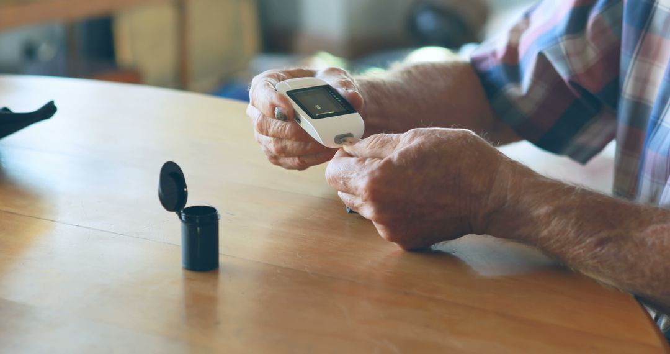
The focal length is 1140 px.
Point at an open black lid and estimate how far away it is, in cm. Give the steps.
Pixel: (172, 187)
Edges: (169, 161), (175, 210)
Size in pixels = sqrt((175 - 169)^2 + (210 - 161)^2) = 49 px
Actual size ≈ 3.4 cm
Depth = focal length * actual size / size in pixels = 1140 * 3.4 / 49 = 79.1 cm
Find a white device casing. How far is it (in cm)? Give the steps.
Pixel: (323, 124)
Edges: (279, 82), (360, 138)
Size in pixels = sqrt((360 - 279)^2 + (138 - 82)^2) = 98 px
Actual size ≈ 7.4 cm
Depth = focal length * actual size / size in pixels = 1140 * 7.4 / 98 = 86.1 cm
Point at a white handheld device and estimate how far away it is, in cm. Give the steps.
Pixel: (322, 110)
Edges: (285, 81), (360, 138)
Size in pixels = sqrt((360 - 285)^2 + (138 - 81)^2) = 94 px
Actual size ≈ 7.2 cm
Depth = focal length * actual size / size in pixels = 1140 * 7.2 / 94 = 87.3 cm
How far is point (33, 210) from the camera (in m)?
0.880
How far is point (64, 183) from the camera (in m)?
0.935
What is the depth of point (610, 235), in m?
0.798
